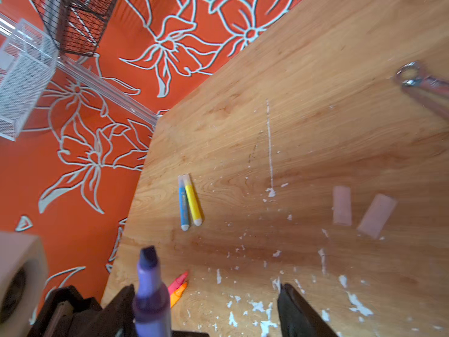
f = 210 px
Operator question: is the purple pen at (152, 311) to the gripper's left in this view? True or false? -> True.
